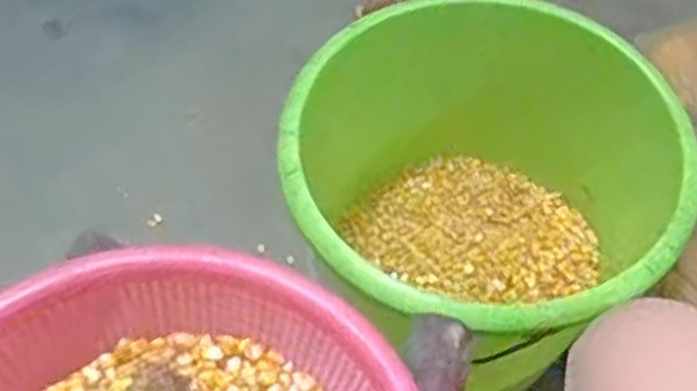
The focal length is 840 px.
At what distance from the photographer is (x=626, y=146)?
77.9 centimetres

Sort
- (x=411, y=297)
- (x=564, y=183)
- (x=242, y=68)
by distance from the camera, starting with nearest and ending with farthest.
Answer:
(x=411, y=297)
(x=564, y=183)
(x=242, y=68)

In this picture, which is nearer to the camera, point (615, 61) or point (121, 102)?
point (615, 61)

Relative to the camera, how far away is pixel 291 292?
18.70 inches

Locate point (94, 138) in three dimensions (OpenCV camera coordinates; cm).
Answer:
(-37.3, -8.4, 125.5)

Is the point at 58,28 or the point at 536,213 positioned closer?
the point at 536,213

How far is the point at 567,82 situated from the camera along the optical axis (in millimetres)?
799

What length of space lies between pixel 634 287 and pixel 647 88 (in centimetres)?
19.0

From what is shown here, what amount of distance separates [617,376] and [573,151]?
35.6cm

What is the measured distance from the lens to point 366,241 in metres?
0.911

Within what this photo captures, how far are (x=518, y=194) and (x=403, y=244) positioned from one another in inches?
5.56

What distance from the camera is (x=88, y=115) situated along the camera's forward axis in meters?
1.260

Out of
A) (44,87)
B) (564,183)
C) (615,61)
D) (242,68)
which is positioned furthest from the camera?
(242,68)

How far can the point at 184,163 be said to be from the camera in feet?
4.314

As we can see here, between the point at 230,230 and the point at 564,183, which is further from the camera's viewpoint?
the point at 230,230

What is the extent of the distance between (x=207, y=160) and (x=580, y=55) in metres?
0.722

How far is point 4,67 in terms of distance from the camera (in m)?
1.211

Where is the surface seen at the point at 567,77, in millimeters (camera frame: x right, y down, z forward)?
(210, -114, 798)

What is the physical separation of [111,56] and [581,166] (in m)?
0.756

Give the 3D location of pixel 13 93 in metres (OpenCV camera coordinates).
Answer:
(-0.474, -0.146, 1.215)

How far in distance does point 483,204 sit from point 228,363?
47.6 centimetres

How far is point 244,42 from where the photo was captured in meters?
1.379

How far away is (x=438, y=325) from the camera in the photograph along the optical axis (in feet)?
1.812
